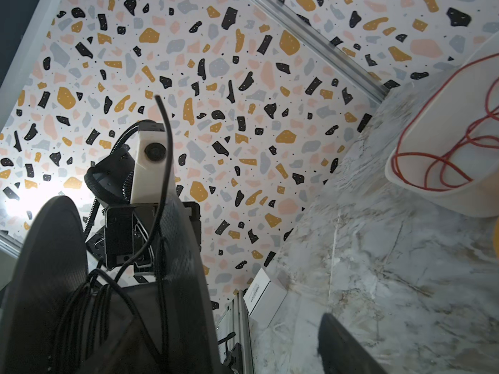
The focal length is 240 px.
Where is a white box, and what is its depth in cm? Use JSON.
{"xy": [264, 295], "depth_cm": 54.8}
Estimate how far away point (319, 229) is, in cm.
58.6
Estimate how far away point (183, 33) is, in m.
0.72
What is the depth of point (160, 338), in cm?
13.5
